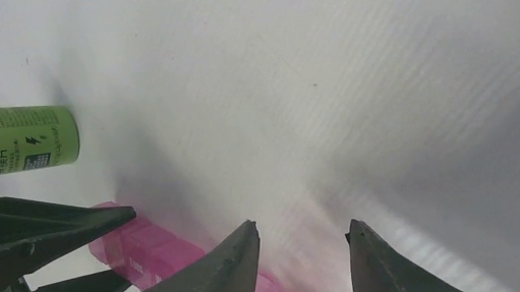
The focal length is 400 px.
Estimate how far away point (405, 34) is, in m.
0.143
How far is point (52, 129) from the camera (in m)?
0.304
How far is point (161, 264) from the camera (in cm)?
23.5
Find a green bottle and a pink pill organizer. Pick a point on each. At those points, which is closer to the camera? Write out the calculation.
Green bottle: pixel (22, 138), depth ≈ 28.8 cm
Pink pill organizer: pixel (139, 250), depth ≈ 24.7 cm
Compare the depths: 24.7 < 28.8
Answer: pink pill organizer
